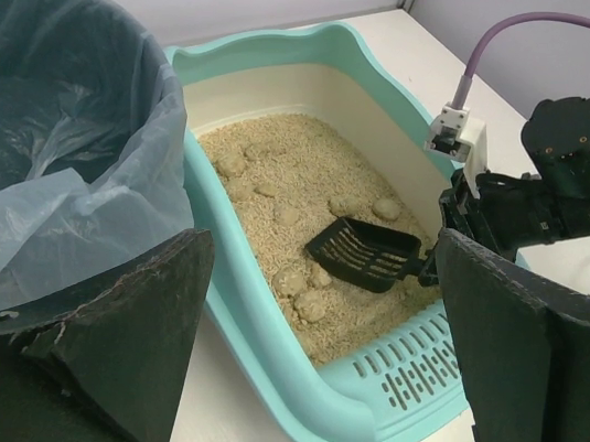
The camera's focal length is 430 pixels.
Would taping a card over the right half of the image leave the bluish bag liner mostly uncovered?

Yes

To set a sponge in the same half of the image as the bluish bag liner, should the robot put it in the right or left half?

Left

